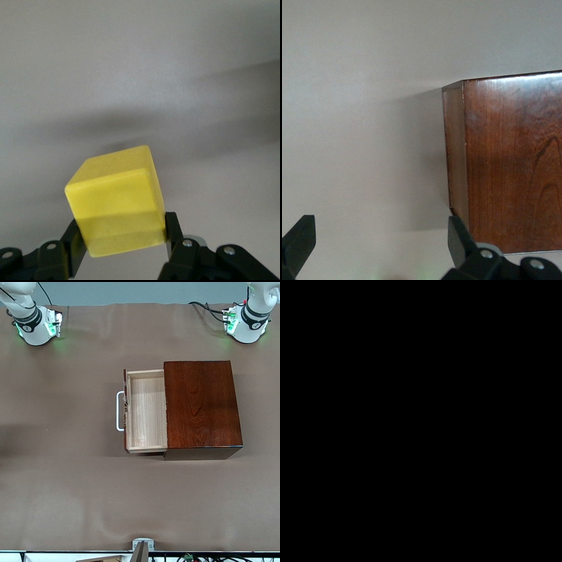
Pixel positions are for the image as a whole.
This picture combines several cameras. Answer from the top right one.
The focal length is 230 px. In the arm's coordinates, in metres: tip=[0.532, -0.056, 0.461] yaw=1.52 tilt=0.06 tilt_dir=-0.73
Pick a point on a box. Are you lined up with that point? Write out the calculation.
Box: at (516, 160)
Where the gripper would land: (399, 142)
Offset right in the picture ~ 0.220 m
Offset up in the picture ~ -0.009 m
Picture right, in the arm's axes = (cos(yaw), sin(yaw)) = (cos(1.52), sin(1.52)) = (0.051, 0.999)
Picture up, in the arm's axes = (-sin(yaw), cos(yaw)) = (-0.999, 0.051)
Move = offset right * picture right + offset up * picture up = 0.220 * (0.051, 0.999) + (-0.009) * (-0.999, 0.051) = (0.020, 0.219) m
Target = tip + move = (0.532, -0.056) + (0.020, 0.219) = (0.552, 0.163) m
Distance to move = sqrt(0.020**2 + 0.219**2) = 0.220 m
Lined up (within 0.02 m)? 0.220 >= 0.02, so no
